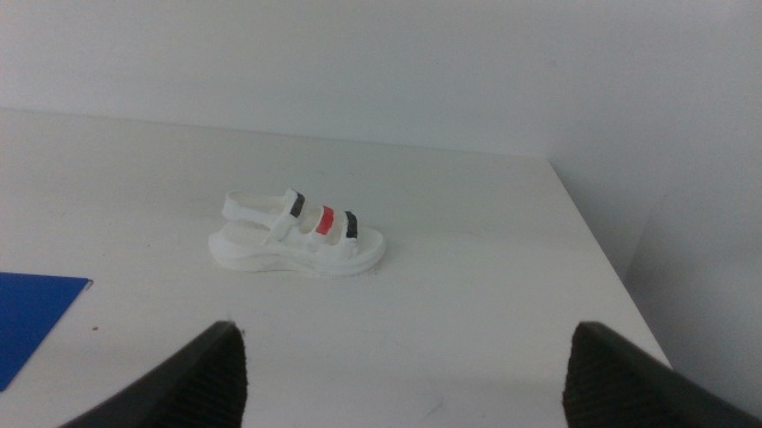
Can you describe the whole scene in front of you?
I see a pale, flat surface with a white strappy shoe resting on it, and part of a flat blue item at the left edge. Plain pale walls or panels rise behind the surface and on the right. My two dark gripper fingers reach in from the bottom of the view.
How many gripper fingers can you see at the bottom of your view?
I can see two gripper fingers.
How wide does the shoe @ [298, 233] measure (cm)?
6.1
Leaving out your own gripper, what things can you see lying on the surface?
A white shoe with dark and red strap accents, a flat blue item, and a few tiny dark specks.
